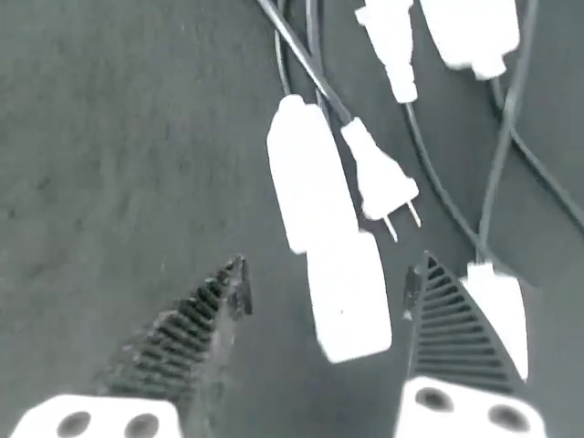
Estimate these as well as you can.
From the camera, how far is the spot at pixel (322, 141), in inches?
about 7.0 in
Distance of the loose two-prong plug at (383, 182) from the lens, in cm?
about 18.4 cm
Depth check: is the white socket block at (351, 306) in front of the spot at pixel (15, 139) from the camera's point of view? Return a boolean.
false
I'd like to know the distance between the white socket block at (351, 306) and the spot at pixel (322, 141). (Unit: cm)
about 7.6 cm
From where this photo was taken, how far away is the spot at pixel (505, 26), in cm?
about 16.5 cm
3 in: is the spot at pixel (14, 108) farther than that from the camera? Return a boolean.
true
